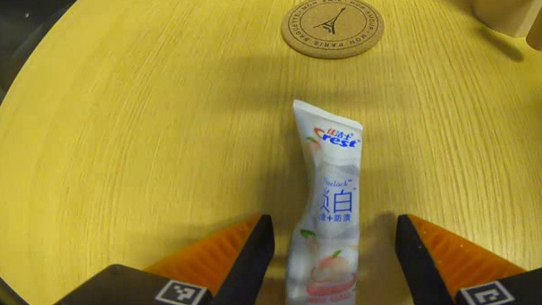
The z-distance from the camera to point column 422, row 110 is 7 inches.
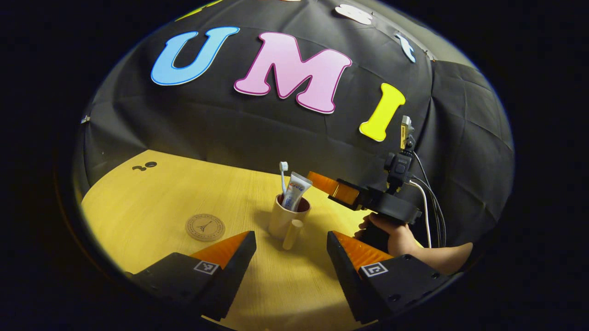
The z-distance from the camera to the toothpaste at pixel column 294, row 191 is 11 inches.
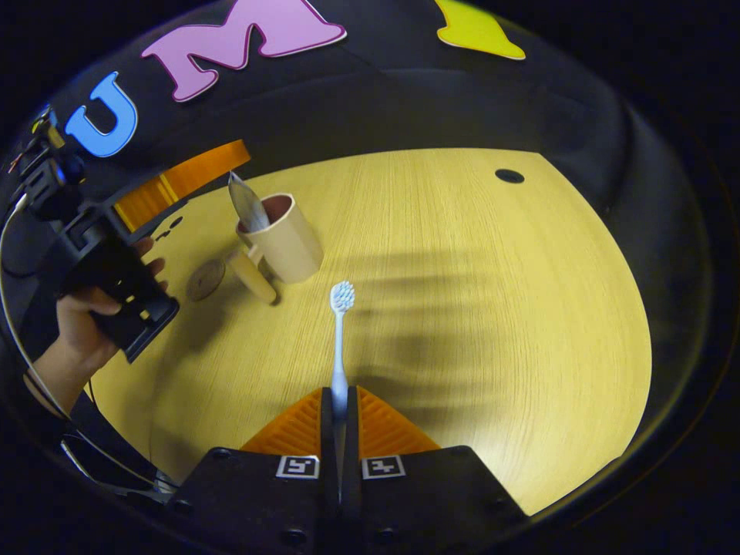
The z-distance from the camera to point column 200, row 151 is 17 inches.
